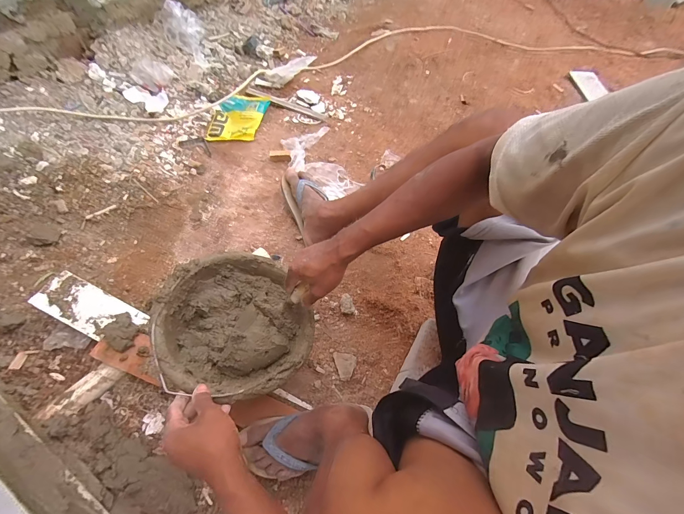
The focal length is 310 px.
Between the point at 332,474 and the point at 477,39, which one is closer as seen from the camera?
the point at 332,474

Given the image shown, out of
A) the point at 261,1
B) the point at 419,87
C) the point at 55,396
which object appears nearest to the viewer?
the point at 55,396

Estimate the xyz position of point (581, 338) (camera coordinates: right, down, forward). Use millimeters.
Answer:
(173, 59, 224)

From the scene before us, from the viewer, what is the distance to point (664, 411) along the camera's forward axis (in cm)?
15.3

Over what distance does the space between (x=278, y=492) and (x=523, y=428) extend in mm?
499

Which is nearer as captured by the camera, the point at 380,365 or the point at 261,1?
the point at 380,365

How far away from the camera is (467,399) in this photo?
31.1cm

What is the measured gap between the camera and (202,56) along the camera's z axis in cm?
118.0

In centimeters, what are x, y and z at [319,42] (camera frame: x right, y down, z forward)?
(-9.1, -87.1, 126.4)

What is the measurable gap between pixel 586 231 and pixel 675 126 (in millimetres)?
76

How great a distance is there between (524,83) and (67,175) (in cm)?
150.8

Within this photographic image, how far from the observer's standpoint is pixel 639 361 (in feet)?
0.556

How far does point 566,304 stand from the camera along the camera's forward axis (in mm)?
241

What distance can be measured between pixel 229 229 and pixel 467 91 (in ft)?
3.090

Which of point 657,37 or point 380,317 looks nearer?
point 380,317

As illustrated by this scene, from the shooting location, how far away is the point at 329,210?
68.9 cm

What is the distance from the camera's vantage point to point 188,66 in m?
1.131

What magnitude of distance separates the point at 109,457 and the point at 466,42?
62.99 inches

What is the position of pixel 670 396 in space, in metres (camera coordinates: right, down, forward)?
(0.161, 0.068, 0.152)

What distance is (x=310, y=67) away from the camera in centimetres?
115.6

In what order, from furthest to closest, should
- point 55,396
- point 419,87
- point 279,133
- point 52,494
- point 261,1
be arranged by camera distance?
point 261,1, point 419,87, point 279,133, point 55,396, point 52,494

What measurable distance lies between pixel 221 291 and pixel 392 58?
3.491 ft

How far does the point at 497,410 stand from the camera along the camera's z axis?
26.9cm
